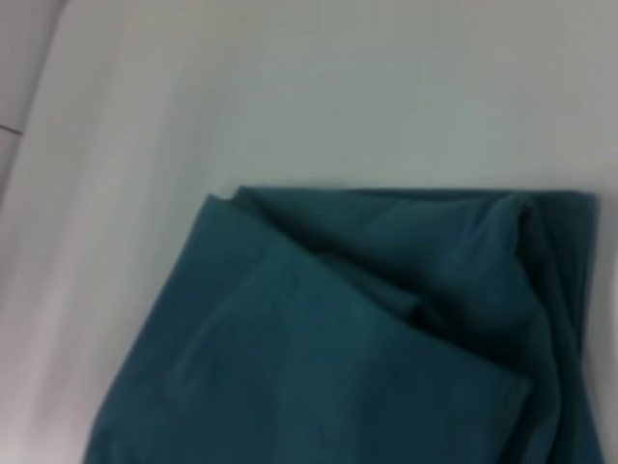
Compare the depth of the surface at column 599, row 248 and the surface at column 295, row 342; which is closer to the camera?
the surface at column 599, row 248
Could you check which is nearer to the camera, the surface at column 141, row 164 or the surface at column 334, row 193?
the surface at column 334, row 193
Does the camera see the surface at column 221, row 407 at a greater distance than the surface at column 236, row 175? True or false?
false
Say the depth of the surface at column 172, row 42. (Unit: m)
0.536 metres
